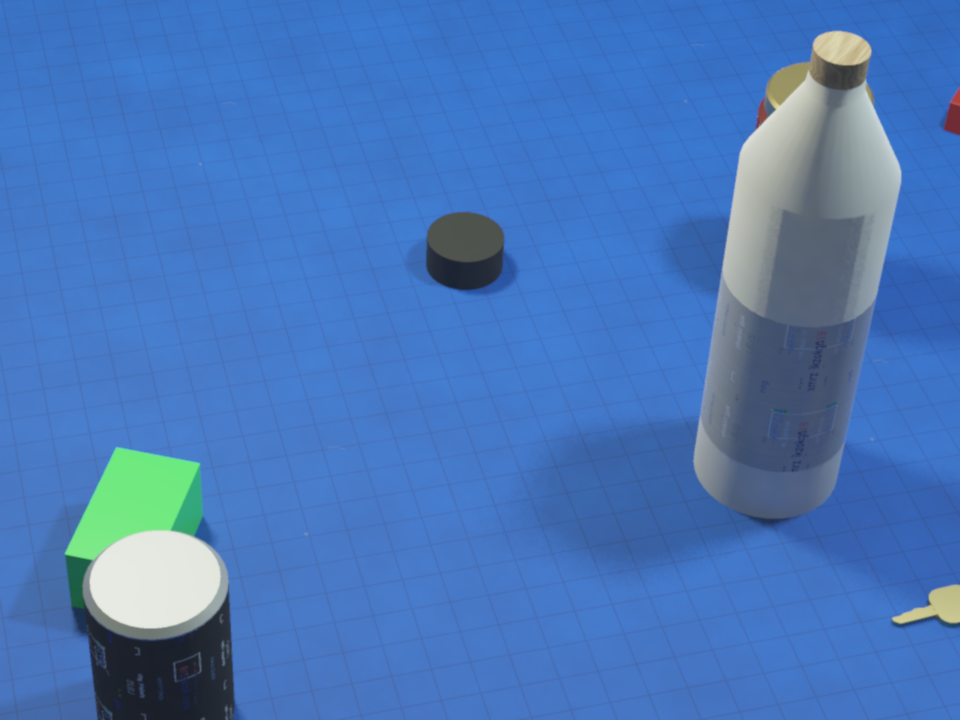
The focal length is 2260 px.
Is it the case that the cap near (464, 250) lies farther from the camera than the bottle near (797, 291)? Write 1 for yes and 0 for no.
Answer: 1
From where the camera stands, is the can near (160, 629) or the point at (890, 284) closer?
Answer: The can near (160, 629)
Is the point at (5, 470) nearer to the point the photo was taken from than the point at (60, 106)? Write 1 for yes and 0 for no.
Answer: 1
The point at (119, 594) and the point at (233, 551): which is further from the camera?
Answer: The point at (233, 551)
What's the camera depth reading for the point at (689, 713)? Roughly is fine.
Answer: ~1.2 metres
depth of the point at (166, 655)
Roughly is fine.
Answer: ~1.1 metres
